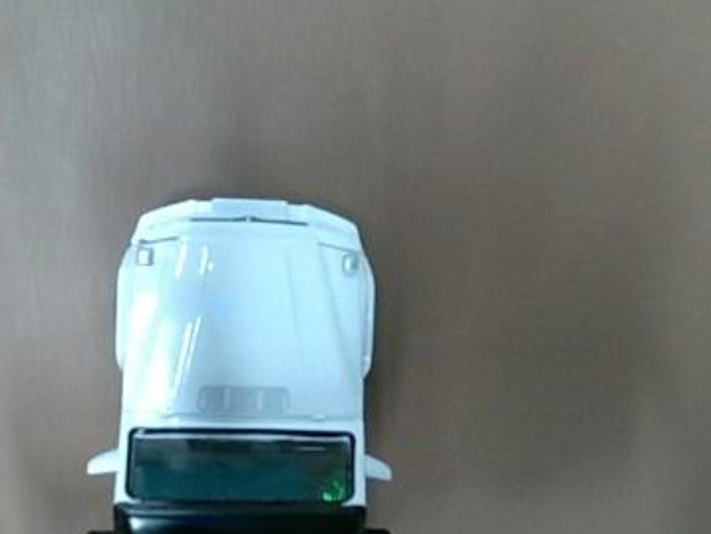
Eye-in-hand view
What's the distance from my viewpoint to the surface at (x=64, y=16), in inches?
6.3 in or so.
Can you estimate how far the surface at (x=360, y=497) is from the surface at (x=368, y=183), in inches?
About 2.7 in apart.
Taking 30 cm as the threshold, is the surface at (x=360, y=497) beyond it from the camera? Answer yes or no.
No
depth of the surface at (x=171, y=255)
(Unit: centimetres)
That's 14.1 cm.
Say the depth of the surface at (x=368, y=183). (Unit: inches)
Looks like 6.8 in.
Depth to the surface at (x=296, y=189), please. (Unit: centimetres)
That's 17.0 cm.
